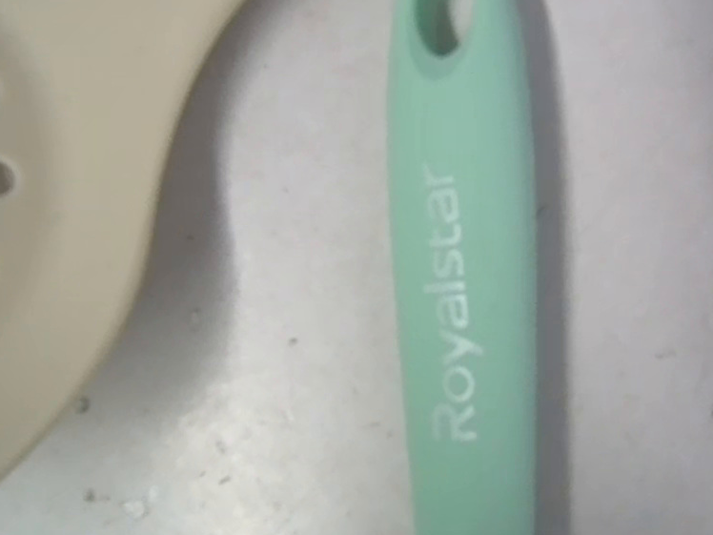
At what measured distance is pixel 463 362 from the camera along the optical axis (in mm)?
83

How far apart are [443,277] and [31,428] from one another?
0.056 meters

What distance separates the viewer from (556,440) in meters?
0.093

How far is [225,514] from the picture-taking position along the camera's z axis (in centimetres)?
10.4

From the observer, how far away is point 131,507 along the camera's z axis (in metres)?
0.107

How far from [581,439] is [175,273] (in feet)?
0.217

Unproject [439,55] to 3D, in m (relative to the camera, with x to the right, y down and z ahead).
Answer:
(0.012, -0.027, 0.088)

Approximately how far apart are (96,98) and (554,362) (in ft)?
0.245

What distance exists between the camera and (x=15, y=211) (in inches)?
3.90

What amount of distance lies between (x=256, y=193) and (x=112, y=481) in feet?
0.156

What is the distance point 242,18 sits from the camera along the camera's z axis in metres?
0.100

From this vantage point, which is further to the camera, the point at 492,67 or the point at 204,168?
the point at 204,168

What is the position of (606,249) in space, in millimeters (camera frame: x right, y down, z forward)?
(38, -3, 91)

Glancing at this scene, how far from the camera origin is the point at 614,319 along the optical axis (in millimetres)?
91

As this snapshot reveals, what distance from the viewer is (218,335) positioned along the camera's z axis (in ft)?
0.338

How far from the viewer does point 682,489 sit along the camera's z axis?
89mm

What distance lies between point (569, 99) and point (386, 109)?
1.07 inches

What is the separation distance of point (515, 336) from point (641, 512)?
1.37 inches

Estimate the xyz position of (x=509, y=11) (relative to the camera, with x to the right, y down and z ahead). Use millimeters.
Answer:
(21, -32, 84)
